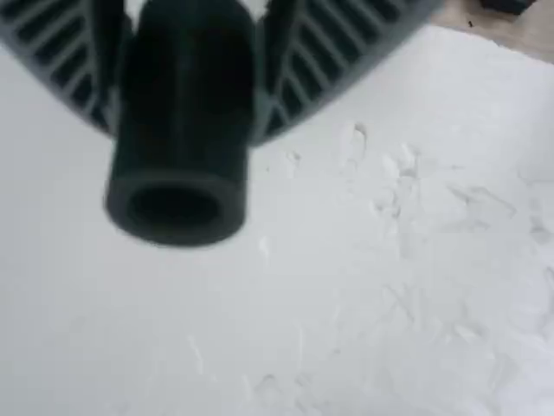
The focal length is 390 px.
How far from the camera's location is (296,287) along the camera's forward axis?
0.240 m

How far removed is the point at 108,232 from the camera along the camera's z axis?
0.230 meters

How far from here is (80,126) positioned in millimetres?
213

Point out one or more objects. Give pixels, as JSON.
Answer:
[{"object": "black sleeve", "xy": [178, 185]}]

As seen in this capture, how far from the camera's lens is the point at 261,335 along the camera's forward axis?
249 mm

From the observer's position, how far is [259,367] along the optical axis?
10.03 inches

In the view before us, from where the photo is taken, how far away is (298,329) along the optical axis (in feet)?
0.813

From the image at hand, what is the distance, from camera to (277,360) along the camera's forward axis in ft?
0.832
